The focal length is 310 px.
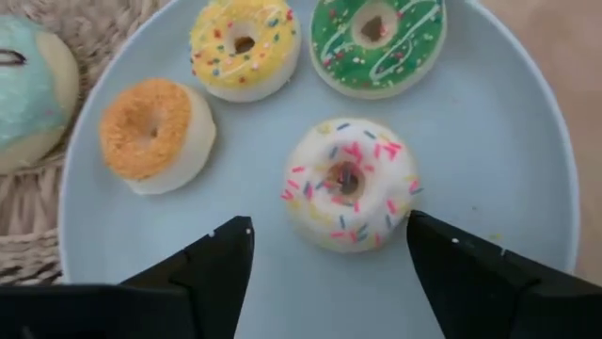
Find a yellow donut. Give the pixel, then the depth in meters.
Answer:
(244, 42), 0.124 meters

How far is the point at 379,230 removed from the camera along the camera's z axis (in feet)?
0.315

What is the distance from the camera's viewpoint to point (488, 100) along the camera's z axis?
102mm

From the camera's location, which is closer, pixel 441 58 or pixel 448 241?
pixel 448 241

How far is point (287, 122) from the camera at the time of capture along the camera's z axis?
0.125m

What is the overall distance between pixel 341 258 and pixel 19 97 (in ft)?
0.528

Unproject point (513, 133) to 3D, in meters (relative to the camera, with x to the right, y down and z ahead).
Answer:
(0.068, -0.012, 0.097)

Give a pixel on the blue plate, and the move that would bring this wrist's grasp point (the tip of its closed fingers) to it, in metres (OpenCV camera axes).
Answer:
(509, 169), offset (0.056, -0.019, -0.012)

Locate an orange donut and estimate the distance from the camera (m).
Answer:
[154, 132], 0.120 m

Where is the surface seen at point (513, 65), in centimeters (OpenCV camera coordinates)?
(6.7, -3.3, 9.5)

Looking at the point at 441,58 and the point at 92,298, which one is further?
the point at 441,58

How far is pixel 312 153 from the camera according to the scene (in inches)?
4.01

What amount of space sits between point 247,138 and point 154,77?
0.150 feet

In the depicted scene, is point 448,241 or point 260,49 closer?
point 448,241

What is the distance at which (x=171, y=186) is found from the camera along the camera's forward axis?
12.2 centimetres

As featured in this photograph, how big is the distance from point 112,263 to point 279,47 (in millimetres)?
104

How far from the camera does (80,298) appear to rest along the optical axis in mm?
35

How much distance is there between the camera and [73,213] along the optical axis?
12.2 centimetres

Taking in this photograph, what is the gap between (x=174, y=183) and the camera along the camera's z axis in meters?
0.121

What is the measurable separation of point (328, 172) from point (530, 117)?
65mm

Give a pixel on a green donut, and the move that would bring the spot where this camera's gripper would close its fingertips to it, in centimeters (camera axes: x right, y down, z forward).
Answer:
(382,38), offset (1.7, -6.4, -0.6)
